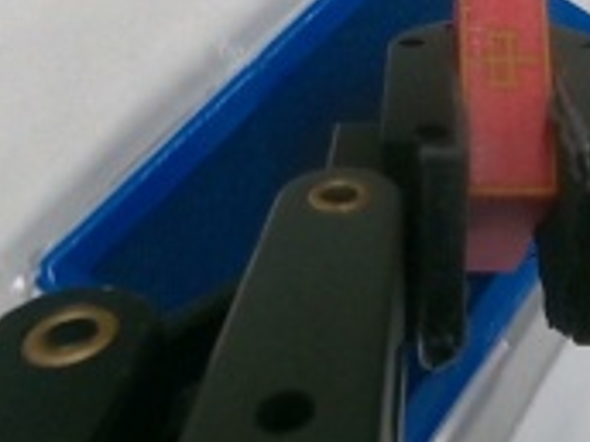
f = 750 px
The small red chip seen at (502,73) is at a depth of 9.6 centimeters.
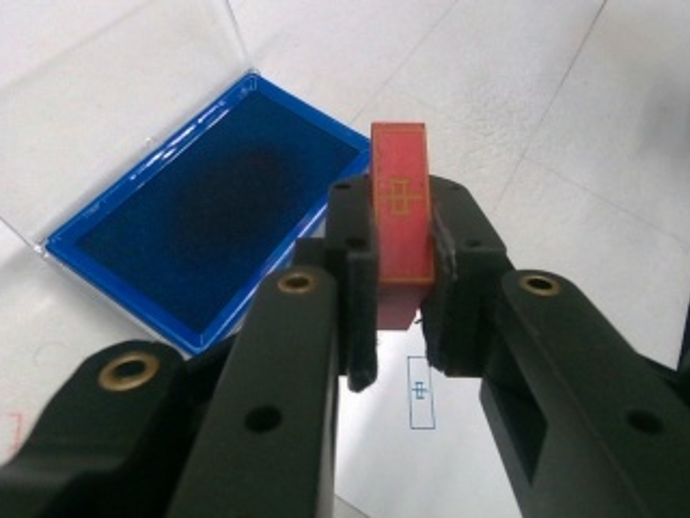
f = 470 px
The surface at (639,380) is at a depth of 5.8 centimeters.
